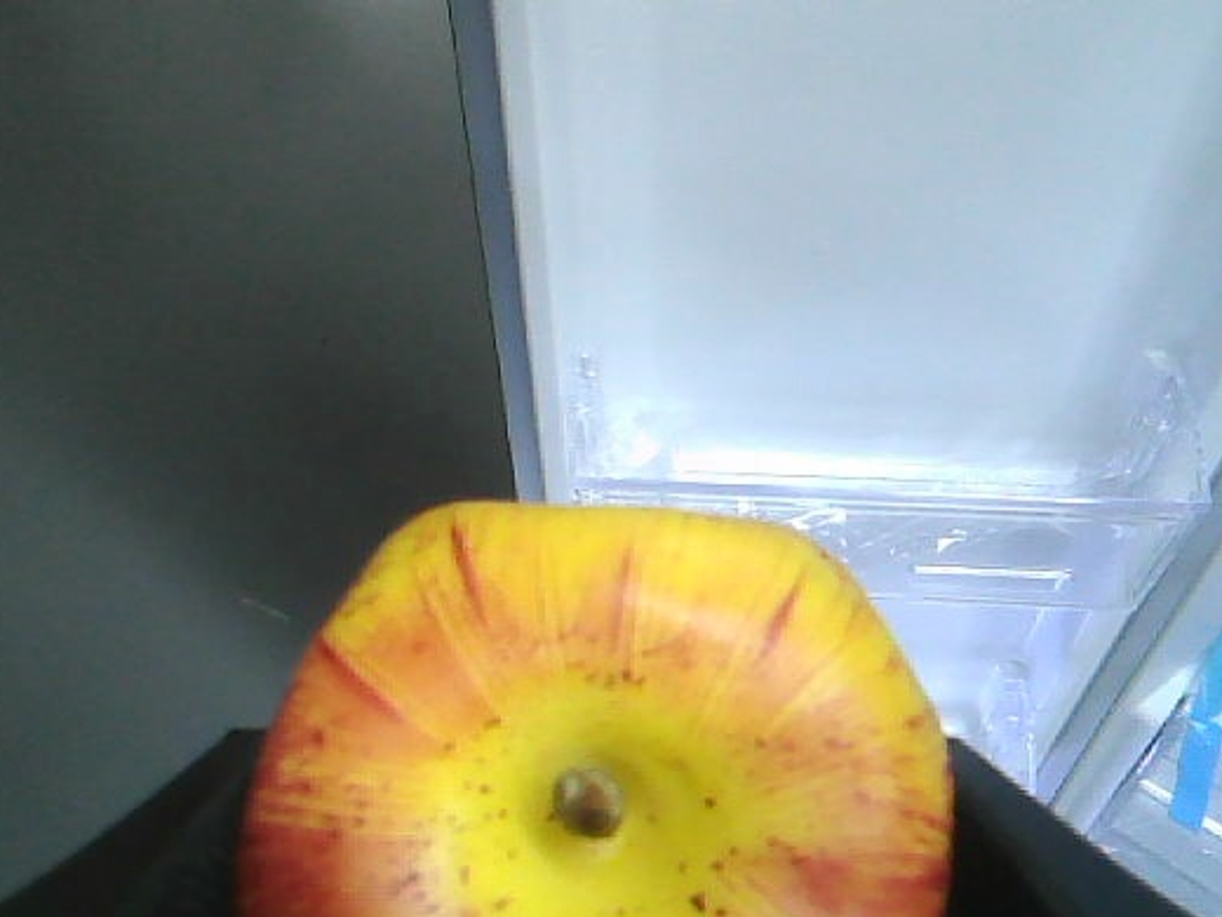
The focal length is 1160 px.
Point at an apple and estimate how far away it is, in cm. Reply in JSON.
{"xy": [600, 821], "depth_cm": 9.5}
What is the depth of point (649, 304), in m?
0.545
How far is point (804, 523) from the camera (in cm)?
55.2
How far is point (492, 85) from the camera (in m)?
0.431
